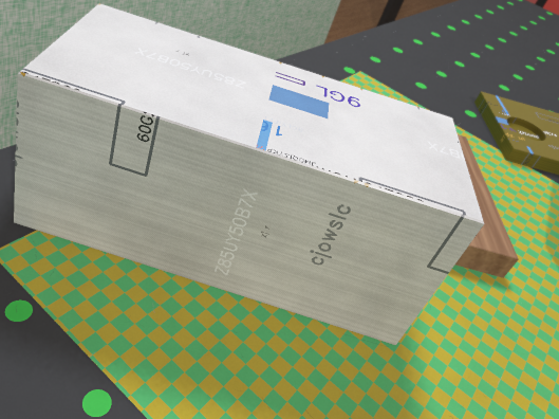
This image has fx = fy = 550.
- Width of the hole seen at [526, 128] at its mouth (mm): 39 millimetres
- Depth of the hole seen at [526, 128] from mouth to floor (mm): 7 millimetres
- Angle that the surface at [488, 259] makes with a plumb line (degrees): 0°
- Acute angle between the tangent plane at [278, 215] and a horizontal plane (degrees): 90°
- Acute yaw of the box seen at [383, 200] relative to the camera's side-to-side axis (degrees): 7°
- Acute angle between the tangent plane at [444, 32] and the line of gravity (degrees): 90°
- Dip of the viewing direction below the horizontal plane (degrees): 39°
